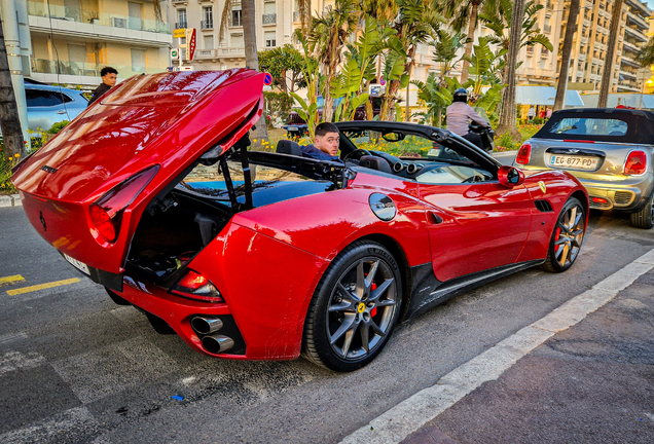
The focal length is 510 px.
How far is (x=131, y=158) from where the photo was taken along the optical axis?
224 cm

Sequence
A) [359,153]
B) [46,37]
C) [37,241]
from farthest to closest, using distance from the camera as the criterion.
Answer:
[46,37], [37,241], [359,153]

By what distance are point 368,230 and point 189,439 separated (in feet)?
4.34

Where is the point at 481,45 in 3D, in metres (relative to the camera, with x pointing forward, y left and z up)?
(16.28, -4.96, 5.65)

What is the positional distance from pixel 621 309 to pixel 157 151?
359 centimetres

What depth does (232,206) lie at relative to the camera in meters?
2.62

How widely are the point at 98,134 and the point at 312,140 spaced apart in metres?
10.1

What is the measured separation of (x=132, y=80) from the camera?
3.22 m

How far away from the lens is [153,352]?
3.01 metres

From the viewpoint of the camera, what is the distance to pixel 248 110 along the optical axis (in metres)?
2.48

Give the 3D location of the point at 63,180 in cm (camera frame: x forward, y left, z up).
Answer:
(231, 120, 19)

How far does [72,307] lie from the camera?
3.65 m

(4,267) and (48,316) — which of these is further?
(4,267)

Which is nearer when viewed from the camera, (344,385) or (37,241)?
(344,385)

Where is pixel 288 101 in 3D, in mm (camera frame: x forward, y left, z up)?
(29812, 2264, 7094)

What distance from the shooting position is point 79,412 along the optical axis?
7.80 ft

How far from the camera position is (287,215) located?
2.46 m

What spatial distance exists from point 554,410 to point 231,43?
52375 mm

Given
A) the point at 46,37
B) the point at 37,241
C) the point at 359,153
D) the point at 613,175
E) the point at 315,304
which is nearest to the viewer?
the point at 315,304

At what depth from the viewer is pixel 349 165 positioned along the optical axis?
3.24 meters

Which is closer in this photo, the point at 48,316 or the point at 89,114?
the point at 89,114

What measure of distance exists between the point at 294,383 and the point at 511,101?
1843 cm

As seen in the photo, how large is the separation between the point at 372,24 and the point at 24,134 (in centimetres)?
778
